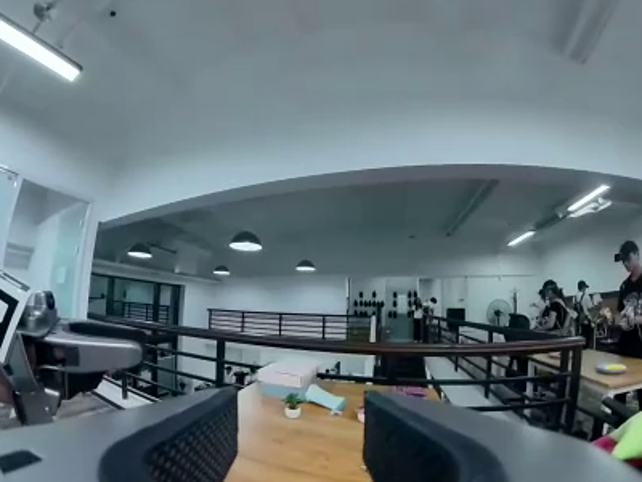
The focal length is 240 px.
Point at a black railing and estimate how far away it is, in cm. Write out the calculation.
Position in the image: (264, 325)
Edge pixels: (209, 321), (369, 328)
Size in the image = sqrt((369 - 209)^2 + (328 - 321)^2) = 160 px
Actual size ≈ 526.8 cm
Distance = focal length * actual size / size in the image = 240 * 526.8 / 160 = 790.2 cm
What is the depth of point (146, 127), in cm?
247.4
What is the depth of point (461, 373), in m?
3.43
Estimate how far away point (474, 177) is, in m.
1.46
